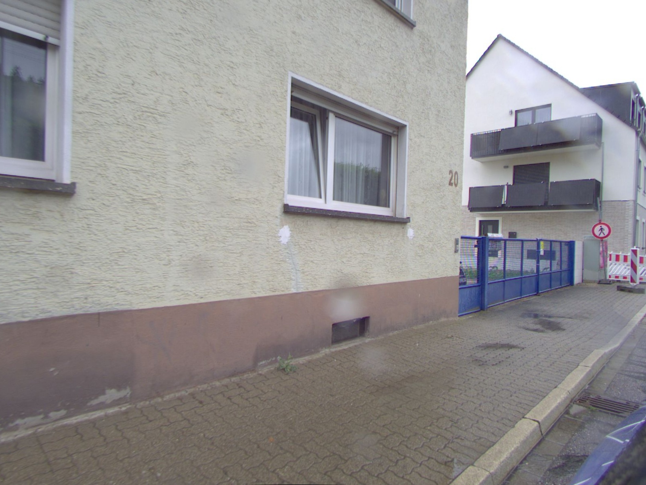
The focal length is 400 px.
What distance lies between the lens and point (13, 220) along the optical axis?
2.52 metres

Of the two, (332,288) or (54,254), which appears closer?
(54,254)

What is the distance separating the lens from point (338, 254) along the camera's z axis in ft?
16.4

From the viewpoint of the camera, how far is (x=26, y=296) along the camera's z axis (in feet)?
8.37

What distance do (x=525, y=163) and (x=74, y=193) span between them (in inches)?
927

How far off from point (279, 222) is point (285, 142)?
1194mm

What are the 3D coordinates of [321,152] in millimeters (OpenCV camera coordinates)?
(-17, -1147, 5297)

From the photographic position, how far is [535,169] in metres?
22.0

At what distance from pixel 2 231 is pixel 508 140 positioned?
22665 mm

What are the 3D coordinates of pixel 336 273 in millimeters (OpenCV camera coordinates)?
(158, 362, 4961)

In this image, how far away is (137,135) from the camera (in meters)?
3.08

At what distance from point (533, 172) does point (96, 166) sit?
76.4ft

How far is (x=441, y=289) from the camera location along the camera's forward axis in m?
7.00

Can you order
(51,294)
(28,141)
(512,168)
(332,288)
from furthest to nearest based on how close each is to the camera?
(512,168)
(332,288)
(28,141)
(51,294)

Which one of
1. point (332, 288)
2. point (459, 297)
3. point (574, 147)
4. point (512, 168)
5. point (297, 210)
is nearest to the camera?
point (297, 210)

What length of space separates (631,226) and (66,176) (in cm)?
2281

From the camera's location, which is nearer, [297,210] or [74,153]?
[74,153]

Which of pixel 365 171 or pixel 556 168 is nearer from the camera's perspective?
pixel 365 171

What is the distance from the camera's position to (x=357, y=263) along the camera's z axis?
526 centimetres

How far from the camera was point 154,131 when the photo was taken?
3189mm

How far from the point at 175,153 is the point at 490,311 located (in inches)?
285

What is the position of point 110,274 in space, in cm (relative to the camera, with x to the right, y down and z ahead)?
(-161, 23, 295)

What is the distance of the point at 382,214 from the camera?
5.81 m
